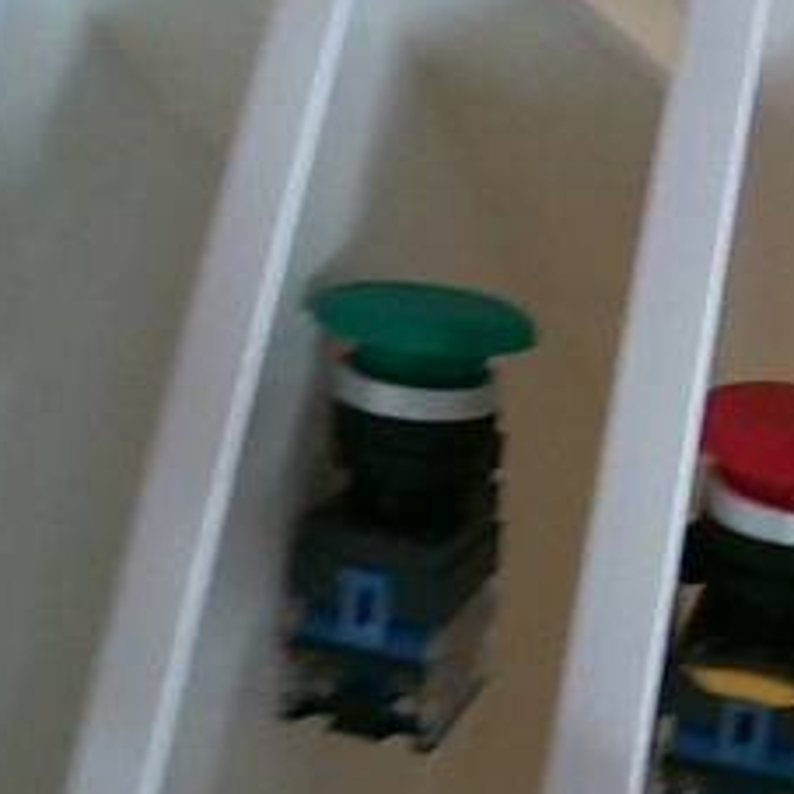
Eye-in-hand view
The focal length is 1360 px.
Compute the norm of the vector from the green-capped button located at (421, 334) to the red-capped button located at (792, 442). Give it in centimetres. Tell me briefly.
Somewhere around 6.4 cm.

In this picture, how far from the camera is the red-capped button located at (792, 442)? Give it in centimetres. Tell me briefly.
Depth: 21.7 cm.

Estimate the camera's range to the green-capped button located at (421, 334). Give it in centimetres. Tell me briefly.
I'd estimate 22.5 cm.

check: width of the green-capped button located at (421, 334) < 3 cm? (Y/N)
Y

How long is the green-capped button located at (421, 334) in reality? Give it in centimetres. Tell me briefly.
Around 3.3 cm, longest side.

